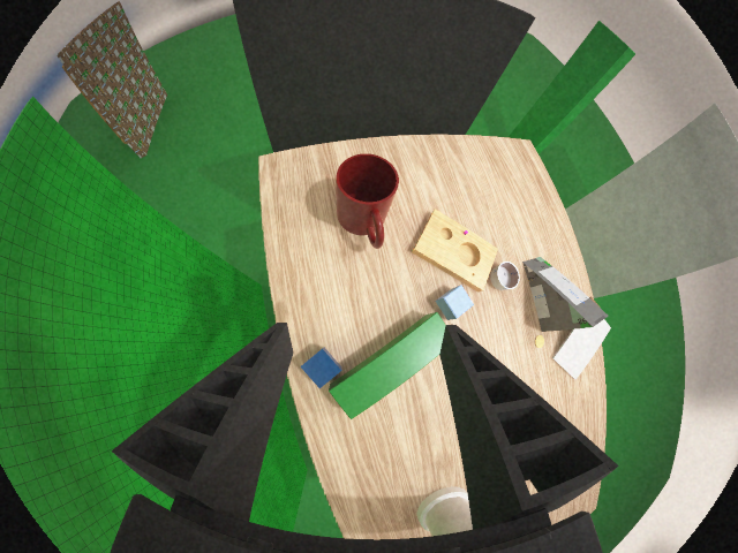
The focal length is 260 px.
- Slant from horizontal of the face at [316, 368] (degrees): 0 degrees
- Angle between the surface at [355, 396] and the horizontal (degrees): 0 degrees
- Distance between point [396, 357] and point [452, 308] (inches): 3.9 in
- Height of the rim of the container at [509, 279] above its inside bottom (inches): 0.8 in
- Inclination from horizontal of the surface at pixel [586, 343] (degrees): 22 degrees
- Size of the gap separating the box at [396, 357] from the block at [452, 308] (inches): 0.8 in
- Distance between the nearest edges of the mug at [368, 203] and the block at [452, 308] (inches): 4.0 in
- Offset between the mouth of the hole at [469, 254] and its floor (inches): 0.5 in
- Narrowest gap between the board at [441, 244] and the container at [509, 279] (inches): 0.3 in
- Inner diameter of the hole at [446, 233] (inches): 0.8 in
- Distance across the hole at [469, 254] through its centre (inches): 1.5 in
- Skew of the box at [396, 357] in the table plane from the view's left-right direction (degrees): 35 degrees
